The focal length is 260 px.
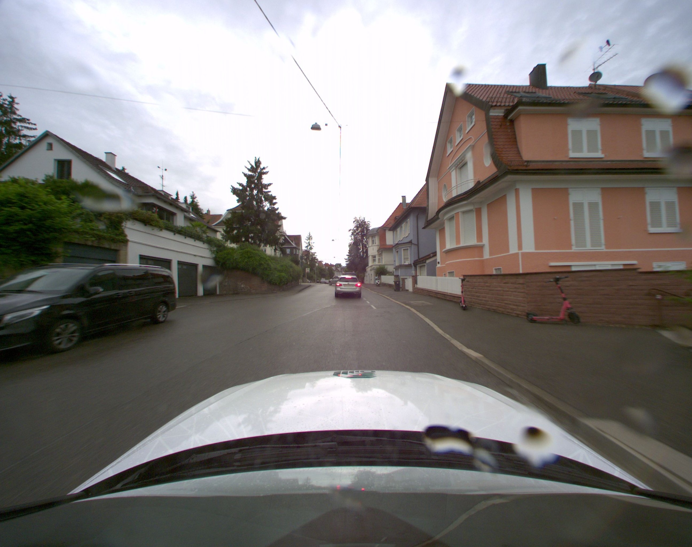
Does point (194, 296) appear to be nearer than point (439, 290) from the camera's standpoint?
No

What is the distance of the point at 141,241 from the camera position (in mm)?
13961

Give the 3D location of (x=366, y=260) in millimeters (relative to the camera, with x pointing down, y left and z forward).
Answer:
(-2315, -3262, 52881)

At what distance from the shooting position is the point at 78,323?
5.69 metres

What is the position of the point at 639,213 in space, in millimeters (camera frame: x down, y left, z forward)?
(-2486, -12448, 11180)

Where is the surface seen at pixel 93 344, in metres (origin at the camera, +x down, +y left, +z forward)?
(1.64, 5.90, 5.94)

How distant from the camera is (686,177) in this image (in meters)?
11.3

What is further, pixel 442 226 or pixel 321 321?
pixel 442 226

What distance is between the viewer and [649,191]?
443 inches

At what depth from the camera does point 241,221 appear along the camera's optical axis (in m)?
28.6

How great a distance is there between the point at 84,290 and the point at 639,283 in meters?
13.1

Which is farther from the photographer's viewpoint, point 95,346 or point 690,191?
point 690,191

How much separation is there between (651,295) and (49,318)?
13086mm

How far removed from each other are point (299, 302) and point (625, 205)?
15.7 m

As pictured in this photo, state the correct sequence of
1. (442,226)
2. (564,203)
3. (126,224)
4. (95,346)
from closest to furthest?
1. (95,346)
2. (564,203)
3. (126,224)
4. (442,226)

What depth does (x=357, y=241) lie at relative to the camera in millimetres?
52048

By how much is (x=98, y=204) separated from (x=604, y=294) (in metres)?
20.1

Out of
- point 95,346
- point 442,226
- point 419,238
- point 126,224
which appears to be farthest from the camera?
point 419,238

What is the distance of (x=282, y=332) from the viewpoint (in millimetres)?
6878

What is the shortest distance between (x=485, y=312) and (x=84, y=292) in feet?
37.6

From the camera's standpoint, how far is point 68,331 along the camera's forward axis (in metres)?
5.48

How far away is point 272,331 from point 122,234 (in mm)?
11457

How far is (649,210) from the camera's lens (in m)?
11.2
